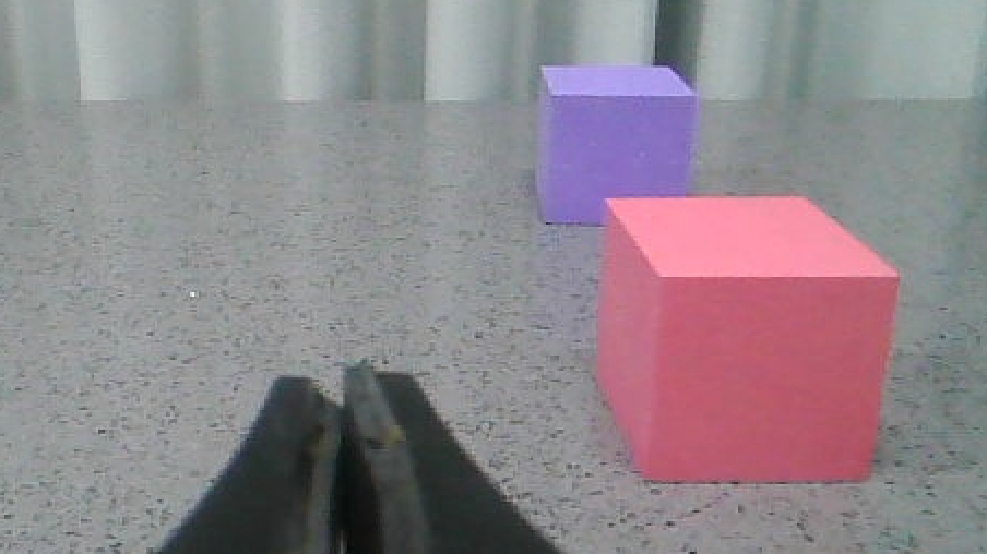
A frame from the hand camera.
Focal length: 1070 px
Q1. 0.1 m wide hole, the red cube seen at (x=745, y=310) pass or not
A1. Yes.

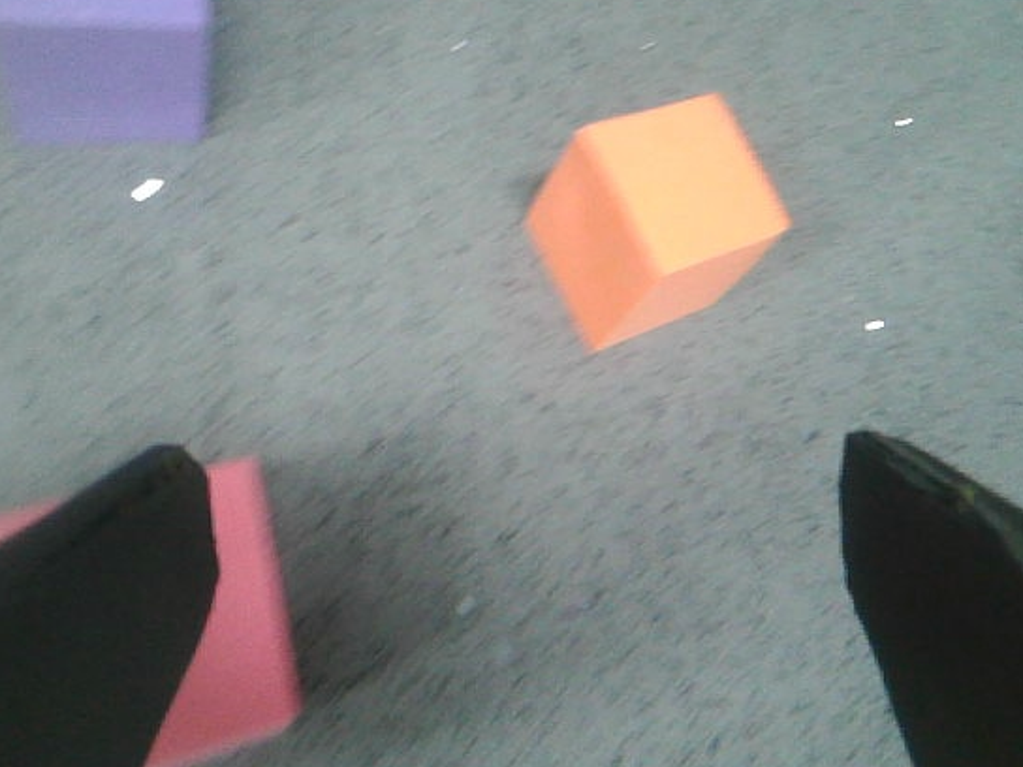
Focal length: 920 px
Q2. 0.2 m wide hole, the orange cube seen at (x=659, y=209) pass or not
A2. Yes.

